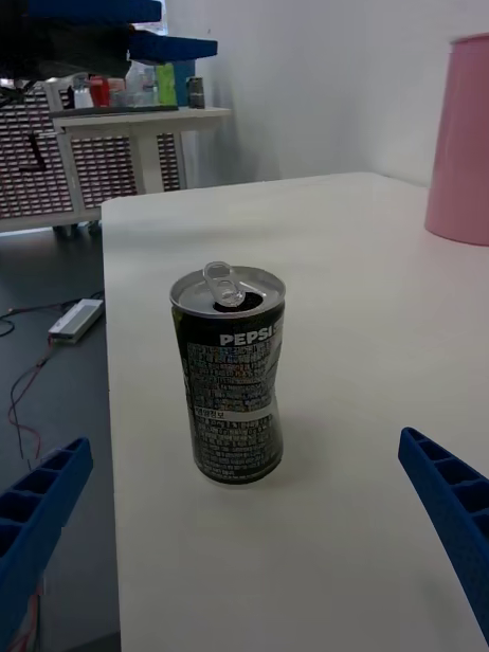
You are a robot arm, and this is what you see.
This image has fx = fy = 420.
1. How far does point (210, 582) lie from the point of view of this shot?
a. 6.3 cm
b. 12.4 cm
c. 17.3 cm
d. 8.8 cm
c. 17.3 cm
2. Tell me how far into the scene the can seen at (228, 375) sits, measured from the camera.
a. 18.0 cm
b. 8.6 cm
a. 18.0 cm
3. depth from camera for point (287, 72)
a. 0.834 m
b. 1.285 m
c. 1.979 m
b. 1.285 m
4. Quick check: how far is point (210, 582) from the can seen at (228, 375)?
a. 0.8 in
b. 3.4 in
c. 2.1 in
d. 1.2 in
b. 3.4 in
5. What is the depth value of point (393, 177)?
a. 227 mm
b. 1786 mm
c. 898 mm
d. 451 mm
c. 898 mm
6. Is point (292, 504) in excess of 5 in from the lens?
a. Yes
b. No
a. Yes
